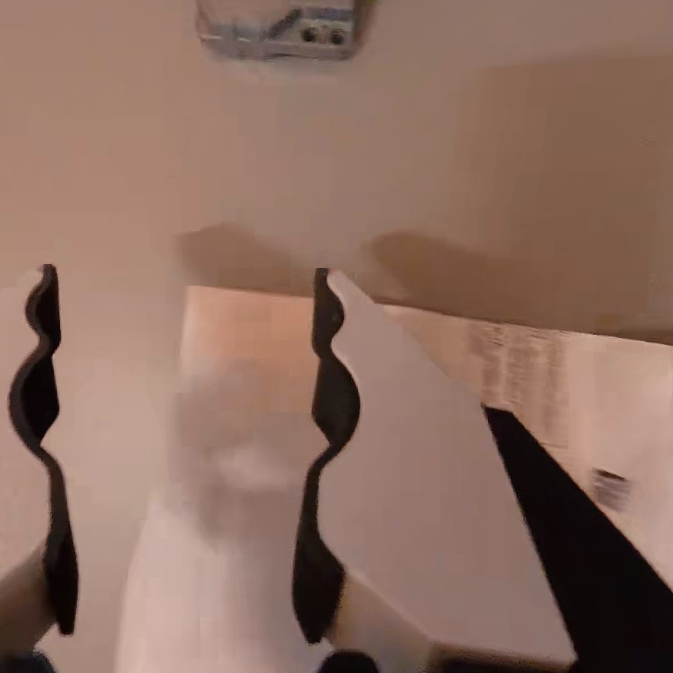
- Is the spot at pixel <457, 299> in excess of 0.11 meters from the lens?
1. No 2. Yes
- 2
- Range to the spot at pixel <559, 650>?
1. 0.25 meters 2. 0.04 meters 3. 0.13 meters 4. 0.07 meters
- 4
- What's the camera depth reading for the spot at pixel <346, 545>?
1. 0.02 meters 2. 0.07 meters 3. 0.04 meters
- 2
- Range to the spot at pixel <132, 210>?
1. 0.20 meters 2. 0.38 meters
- 1
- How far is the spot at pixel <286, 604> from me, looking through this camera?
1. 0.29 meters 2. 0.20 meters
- 2
